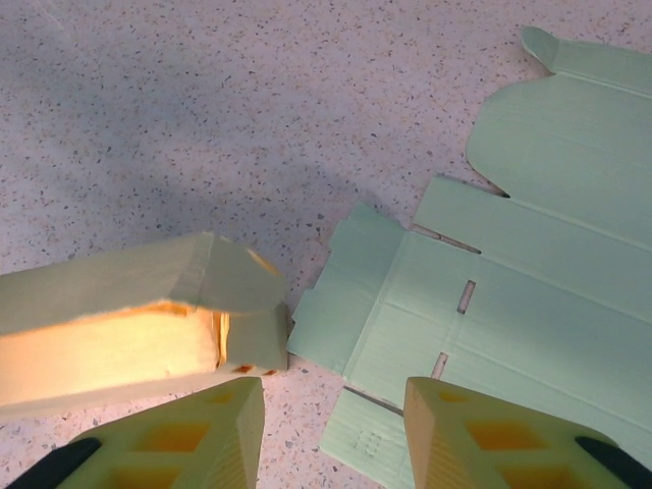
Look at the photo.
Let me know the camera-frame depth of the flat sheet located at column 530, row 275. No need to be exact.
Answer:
0.23 m
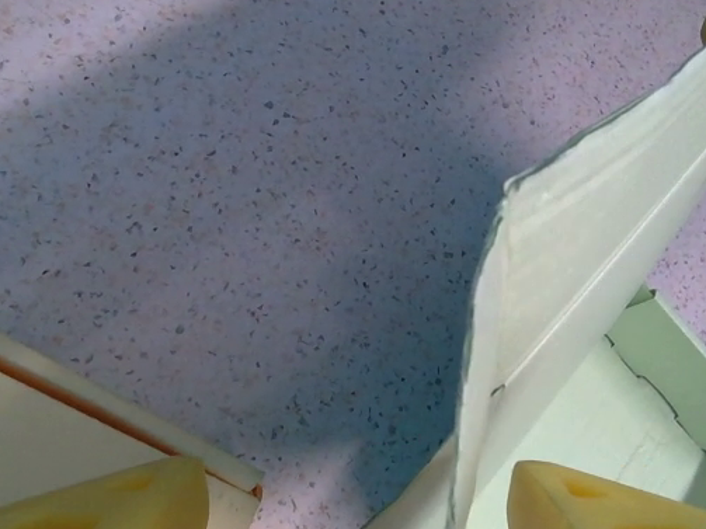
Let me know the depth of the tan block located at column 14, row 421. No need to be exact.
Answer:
0.14 m
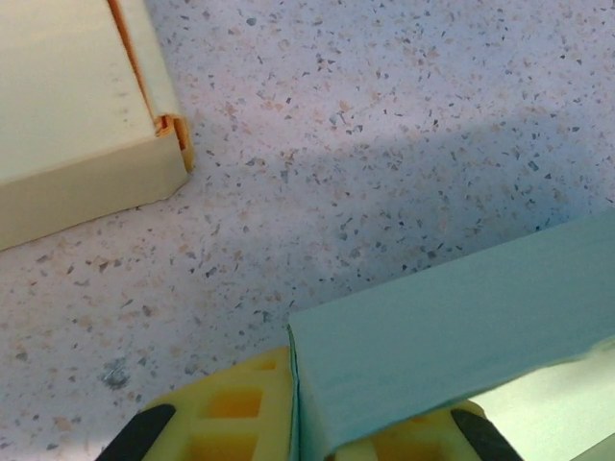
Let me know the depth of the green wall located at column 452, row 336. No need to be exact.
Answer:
0.07 m
